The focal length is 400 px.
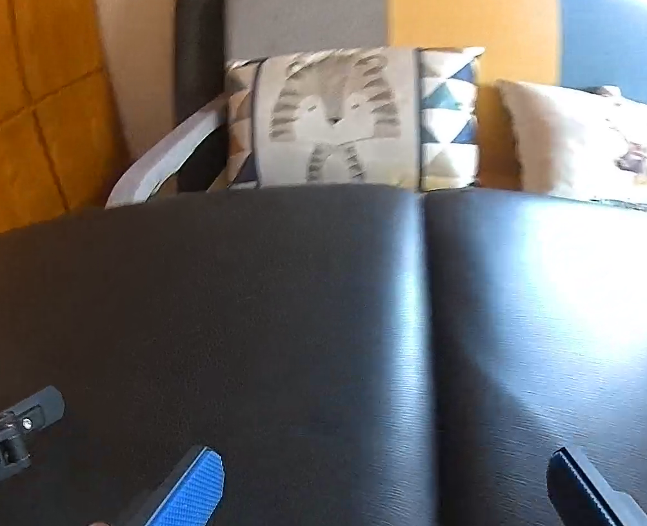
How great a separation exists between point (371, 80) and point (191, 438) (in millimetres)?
704

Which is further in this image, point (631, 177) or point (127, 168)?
point (127, 168)

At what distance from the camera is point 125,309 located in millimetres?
247

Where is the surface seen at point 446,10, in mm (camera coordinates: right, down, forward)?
(234, -565, 706)

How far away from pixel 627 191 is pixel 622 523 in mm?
785

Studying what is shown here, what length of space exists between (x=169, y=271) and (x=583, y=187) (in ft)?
2.287

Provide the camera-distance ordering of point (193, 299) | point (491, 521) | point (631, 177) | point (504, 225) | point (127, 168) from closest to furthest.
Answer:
1. point (491, 521)
2. point (193, 299)
3. point (504, 225)
4. point (631, 177)
5. point (127, 168)

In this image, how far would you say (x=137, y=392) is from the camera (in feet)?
0.610

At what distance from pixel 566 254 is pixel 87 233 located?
1.433 ft

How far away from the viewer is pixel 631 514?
0.053m

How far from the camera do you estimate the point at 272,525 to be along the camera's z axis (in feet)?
0.408

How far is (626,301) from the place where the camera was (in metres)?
0.203

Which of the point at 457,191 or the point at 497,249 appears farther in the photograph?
the point at 457,191

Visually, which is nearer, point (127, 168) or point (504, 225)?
point (504, 225)

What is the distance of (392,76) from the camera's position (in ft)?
2.272

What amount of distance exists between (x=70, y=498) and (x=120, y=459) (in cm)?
3.5

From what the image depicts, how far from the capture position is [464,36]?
2.350 feet

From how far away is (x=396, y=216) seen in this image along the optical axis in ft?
1.020

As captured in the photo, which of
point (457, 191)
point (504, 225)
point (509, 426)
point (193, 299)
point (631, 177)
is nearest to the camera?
point (509, 426)

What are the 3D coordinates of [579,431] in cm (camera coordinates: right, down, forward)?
(11.3, 7.2, 13.7)

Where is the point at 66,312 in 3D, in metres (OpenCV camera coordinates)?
(-0.198, 0.027, 0.254)

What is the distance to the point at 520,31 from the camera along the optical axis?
2.259 feet

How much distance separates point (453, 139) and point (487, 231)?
0.482m
